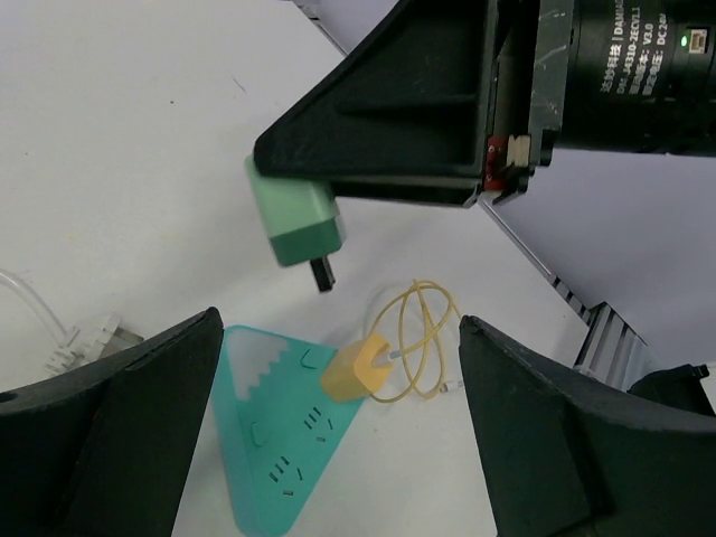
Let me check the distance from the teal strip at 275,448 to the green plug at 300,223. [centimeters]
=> About 18 centimeters.
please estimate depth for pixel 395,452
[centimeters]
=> About 37 centimeters.
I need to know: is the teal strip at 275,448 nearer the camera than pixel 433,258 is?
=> Yes.
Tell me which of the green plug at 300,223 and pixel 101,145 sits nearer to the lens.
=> The green plug at 300,223.
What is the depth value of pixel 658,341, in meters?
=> About 0.68 meters.
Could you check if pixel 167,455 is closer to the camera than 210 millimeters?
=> Yes.
